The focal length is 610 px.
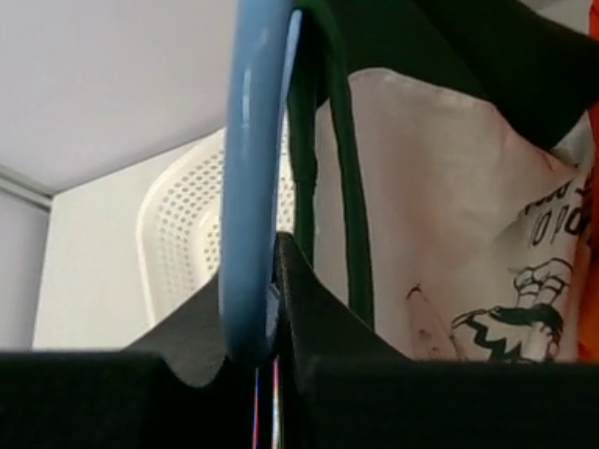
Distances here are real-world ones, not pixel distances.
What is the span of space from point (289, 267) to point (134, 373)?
0.294 ft

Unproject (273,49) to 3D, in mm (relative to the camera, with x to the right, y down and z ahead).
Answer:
(-3, -23, 78)

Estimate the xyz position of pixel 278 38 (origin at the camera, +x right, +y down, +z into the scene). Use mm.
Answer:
(-3, -24, 78)

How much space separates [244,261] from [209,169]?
25.95 inches

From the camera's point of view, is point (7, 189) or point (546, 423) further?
point (7, 189)

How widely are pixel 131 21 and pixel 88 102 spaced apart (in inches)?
6.43

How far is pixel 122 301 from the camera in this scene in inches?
31.76

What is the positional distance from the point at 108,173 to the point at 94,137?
95 mm

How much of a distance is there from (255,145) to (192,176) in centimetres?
66.6

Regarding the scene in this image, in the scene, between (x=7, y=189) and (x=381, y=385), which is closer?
(x=381, y=385)

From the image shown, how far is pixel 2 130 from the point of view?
802 mm

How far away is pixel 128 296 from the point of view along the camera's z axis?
805 mm

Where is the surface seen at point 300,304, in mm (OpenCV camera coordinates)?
(0, 13, 104)

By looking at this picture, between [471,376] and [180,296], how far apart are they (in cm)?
70.4

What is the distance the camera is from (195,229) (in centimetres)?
76.8

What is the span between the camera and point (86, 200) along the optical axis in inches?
36.08

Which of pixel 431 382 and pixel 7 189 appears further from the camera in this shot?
pixel 7 189

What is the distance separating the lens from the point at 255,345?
89mm

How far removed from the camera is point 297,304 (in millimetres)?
104

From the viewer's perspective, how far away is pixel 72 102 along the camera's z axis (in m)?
0.76

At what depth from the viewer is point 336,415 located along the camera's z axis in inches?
1.36
